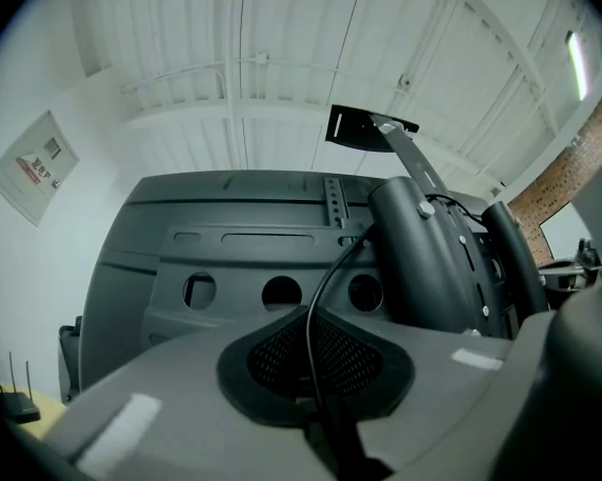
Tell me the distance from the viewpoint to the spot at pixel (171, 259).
approximately 12.0 cm
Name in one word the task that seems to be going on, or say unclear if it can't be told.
Unclear
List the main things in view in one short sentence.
The back of a large dark panel on a stand, two dark columns, cables, a mesh-covered opening, a door, a device with antennas and a ceiling are in view.
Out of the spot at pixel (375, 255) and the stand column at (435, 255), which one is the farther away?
the spot at pixel (375, 255)
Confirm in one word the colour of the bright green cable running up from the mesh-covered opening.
Black
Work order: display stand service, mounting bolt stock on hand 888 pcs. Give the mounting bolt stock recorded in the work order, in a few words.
888 pcs
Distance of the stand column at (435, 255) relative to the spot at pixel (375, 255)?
approximately 5.3 cm
